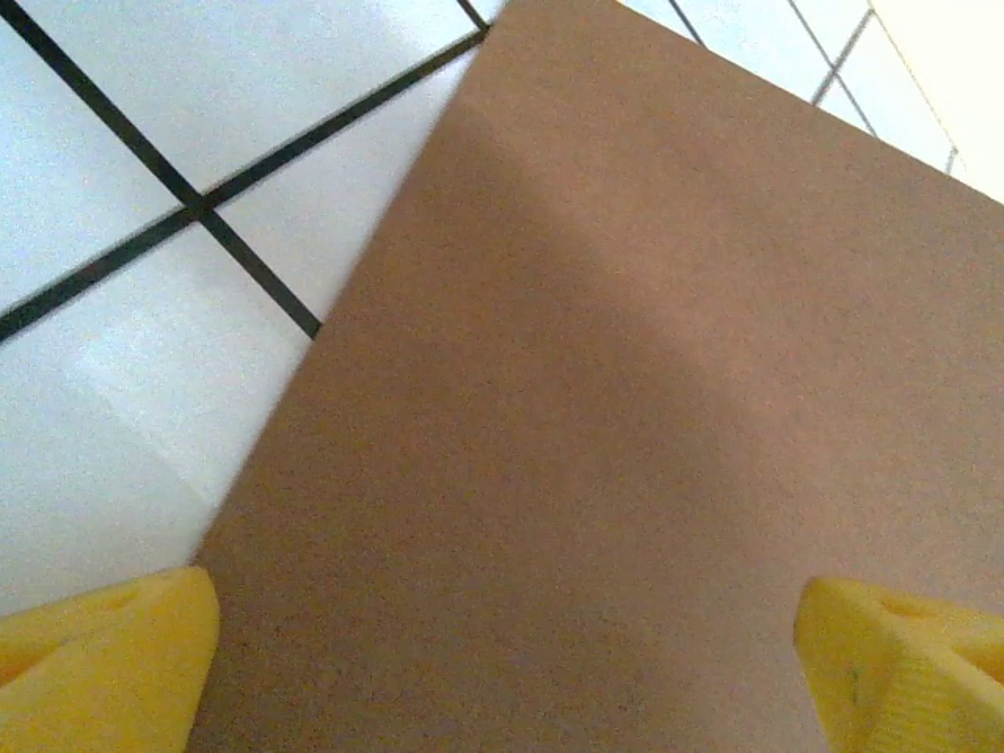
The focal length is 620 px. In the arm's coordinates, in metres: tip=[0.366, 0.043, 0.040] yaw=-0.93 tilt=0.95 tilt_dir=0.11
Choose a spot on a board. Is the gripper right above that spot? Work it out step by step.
Board: at (628, 394)
Where the gripper would land: (413, 601)
Gap right in the picture ~ 0.056 m
Gap up in the picture ~ 0.050 m
Picture right, in the arm's axes = (cos(yaw), sin(yaw)) = (cos(-0.93), sin(-0.93)) = (0.598, -0.802)
Picture up, in the arm's axes = (-sin(yaw), cos(yaw)) = (0.802, 0.598)
Move = gap right * picture right + gap up * picture up = 0.056 * (0.598, -0.802) + 0.050 * (0.802, 0.598) = (0.074, -0.015) m
Target = tip + move = (0.366, 0.043) + (0.074, -0.015) = (0.440, 0.028) m
Length of the move = sqrt(0.074**2 + (-0.015)**2) = 0.076 m
Lined up (within 0.02 m)? 0.076 >= 0.02, so no
